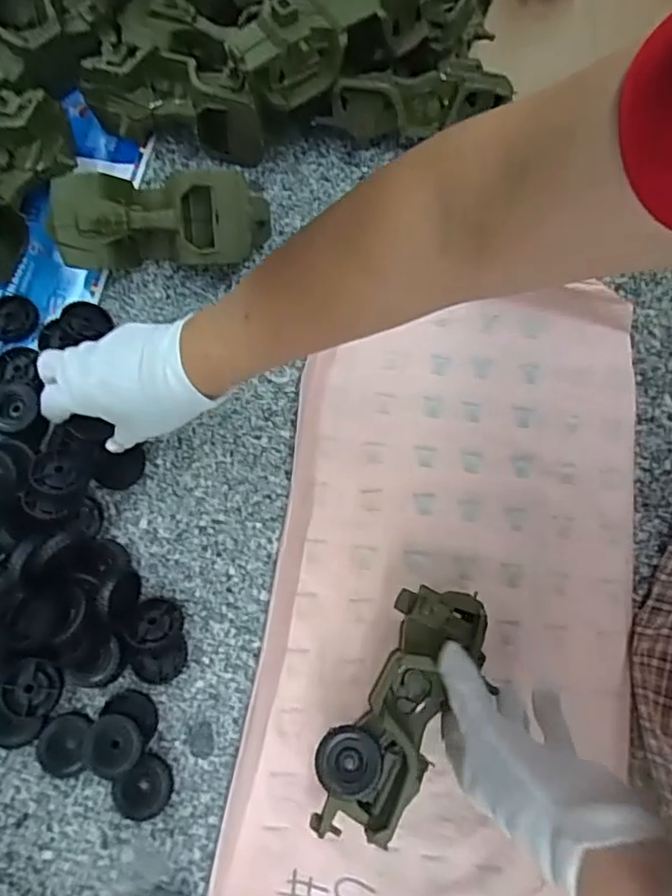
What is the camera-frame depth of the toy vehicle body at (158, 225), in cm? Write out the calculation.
Edges: (47, 222), (270, 218)
Physical span parallel to the image plane ≈ 19.9 cm
Apparent span = √((270 − 47)² + (222 − 218)²) = 223 px
Focal length ≈ 610 px
Depth = focal length × physical span ÷ apparent span = 610 × 19.9 ÷ 223 = 54.4 cm
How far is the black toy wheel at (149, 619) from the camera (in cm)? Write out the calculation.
Edges: (125, 629), (183, 628)
Physical span parallel to the image plane ≈ 4.6 cm
Apparent span = √((183 − 125)² + (629 − 628)²) = 58 px
Depth = focal length × physical span ÷ apparent span = 610 × 4.6 ÷ 58 = 48.4 cm
